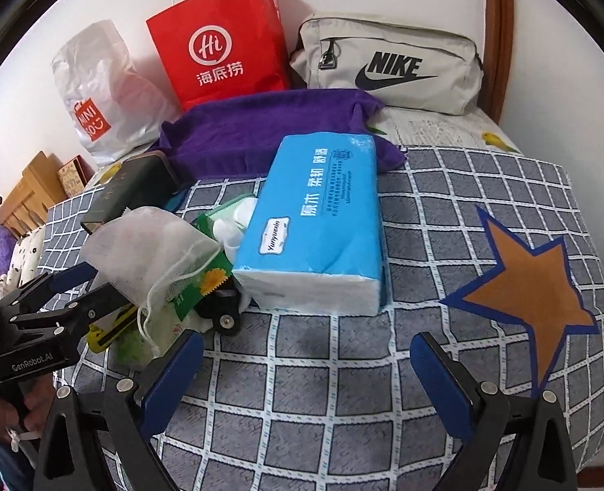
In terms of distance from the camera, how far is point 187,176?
30.1 cm

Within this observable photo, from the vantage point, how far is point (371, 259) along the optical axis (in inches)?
5.34

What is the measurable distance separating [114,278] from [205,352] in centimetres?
8.8

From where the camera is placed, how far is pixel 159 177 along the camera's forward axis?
0.884 feet

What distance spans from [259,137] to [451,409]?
0.369 meters

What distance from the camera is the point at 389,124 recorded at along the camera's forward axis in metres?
0.333

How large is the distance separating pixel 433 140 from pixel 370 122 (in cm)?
9.7

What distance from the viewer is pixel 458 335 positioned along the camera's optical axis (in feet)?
0.462

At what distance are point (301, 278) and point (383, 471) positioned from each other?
0.128 m

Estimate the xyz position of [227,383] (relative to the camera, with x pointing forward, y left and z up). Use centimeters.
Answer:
(15.5, 5.4, -9.8)

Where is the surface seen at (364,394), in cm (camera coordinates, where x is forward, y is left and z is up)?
(13.4, -3.9, -9.3)

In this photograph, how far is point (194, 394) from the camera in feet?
0.495

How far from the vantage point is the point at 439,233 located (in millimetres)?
205

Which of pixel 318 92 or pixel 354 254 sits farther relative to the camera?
pixel 318 92

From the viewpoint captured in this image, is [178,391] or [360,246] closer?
[178,391]

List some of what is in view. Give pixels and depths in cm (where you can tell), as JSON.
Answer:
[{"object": "green wet-wipe packet", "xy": [223, 213]}, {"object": "grey checked bedspread", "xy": [342, 376], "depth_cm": 14.7}, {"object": "blue tissue pack", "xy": [317, 224], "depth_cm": 15.1}]

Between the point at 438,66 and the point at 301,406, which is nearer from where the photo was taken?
the point at 301,406

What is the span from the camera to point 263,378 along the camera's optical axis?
6.08 inches
